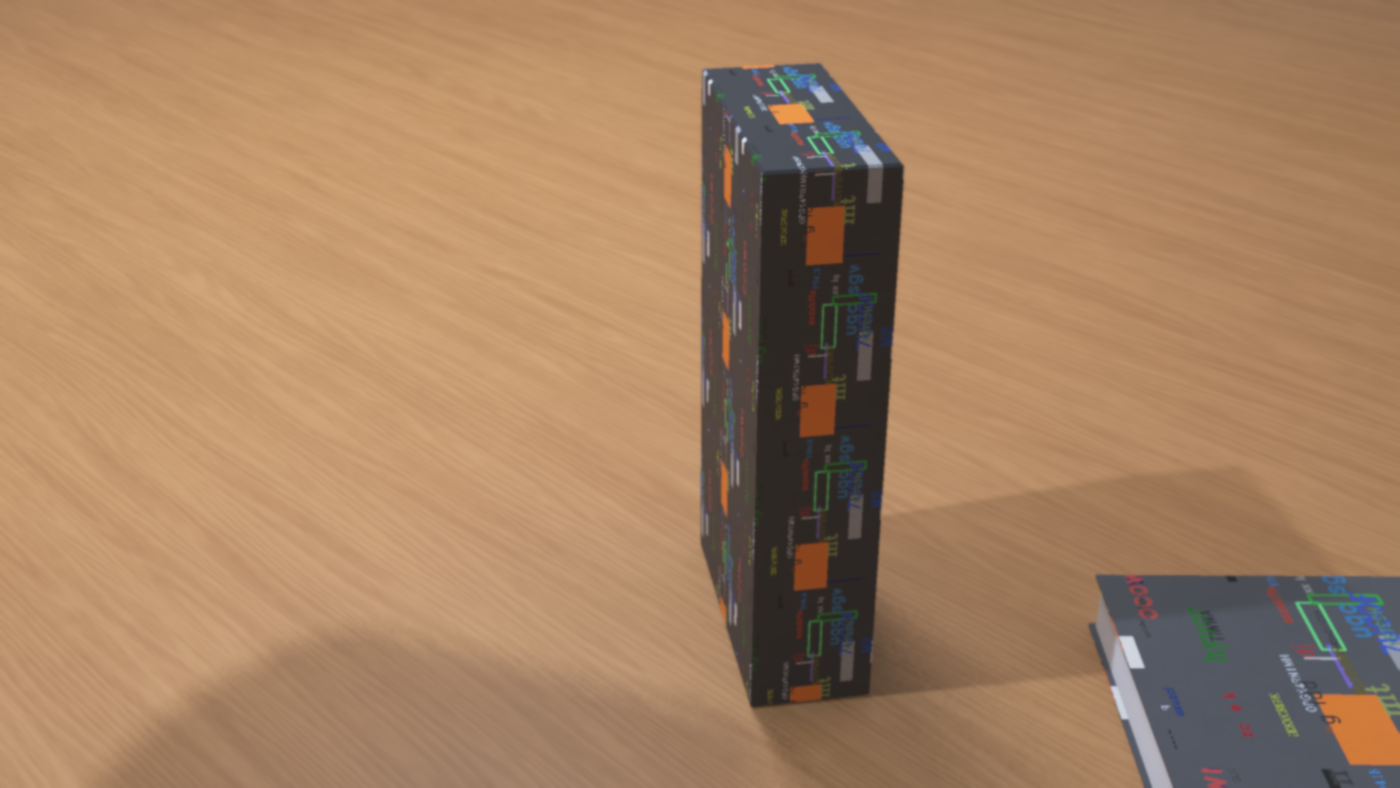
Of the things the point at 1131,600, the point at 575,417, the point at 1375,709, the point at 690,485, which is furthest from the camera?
the point at 575,417

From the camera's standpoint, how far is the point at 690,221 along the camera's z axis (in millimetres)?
828

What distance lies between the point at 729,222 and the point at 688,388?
0.218 meters

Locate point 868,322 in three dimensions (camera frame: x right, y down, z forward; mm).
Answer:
(45, -19, 427)

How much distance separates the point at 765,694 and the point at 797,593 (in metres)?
0.038

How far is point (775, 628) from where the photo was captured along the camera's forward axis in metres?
0.471

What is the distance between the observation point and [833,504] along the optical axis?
0.453m

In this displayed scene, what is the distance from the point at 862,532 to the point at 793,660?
48mm

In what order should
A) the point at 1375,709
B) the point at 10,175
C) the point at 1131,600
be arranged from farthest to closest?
the point at 10,175, the point at 1131,600, the point at 1375,709

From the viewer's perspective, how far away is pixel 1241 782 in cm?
42.6

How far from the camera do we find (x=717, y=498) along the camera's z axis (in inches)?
20.29

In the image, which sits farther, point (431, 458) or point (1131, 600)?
point (431, 458)

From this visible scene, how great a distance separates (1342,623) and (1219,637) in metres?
0.041

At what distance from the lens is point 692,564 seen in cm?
55.2

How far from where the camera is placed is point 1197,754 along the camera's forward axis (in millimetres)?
436

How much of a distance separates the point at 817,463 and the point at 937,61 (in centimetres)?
69.5

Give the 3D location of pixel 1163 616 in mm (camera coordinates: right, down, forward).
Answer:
(144, 69, 492)

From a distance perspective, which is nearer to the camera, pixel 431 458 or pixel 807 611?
pixel 807 611

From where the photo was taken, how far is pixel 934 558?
0.555 m

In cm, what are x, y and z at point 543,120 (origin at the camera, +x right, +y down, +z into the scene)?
(-9.6, -16.8, 97.1)

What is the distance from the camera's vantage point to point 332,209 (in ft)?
2.762

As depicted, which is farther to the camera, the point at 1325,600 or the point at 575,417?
the point at 575,417

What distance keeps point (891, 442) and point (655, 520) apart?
10.8cm
